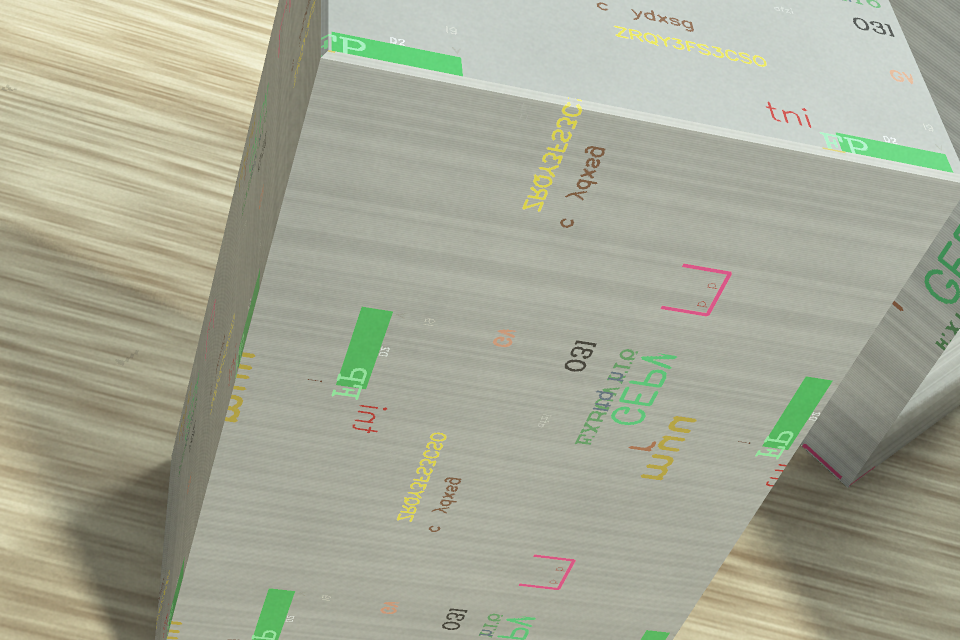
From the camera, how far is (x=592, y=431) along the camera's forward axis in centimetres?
24.8

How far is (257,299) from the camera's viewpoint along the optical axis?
22.3 centimetres

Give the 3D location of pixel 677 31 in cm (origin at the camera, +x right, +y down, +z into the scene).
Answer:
(2.8, -4.0, 22.1)

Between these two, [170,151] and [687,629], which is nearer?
[687,629]

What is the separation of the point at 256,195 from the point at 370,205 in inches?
1.58

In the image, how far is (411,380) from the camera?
237 millimetres

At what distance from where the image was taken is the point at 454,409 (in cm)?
24.2

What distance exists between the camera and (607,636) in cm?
28.9

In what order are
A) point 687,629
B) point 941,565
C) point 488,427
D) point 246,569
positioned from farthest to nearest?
point 941,565, point 687,629, point 246,569, point 488,427

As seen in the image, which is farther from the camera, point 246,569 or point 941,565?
point 941,565

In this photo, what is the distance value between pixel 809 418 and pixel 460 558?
64 millimetres

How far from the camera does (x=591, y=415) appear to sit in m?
0.245

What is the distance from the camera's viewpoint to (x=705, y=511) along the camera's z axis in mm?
264

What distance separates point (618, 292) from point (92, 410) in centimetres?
15.8

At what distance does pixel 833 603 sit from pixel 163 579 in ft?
0.508

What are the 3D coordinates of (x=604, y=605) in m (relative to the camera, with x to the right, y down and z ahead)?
(0.022, 0.051, 0.282)

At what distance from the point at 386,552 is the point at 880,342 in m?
0.155

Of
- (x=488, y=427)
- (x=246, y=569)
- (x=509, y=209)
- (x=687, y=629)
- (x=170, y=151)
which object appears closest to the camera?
(x=509, y=209)

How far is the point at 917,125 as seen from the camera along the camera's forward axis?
0.222m

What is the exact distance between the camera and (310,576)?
270 millimetres

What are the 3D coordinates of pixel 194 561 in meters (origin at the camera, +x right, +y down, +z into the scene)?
(-0.048, 0.041, 0.265)

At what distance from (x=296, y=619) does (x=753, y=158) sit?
0.402 ft

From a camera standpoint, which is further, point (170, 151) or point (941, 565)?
point (170, 151)
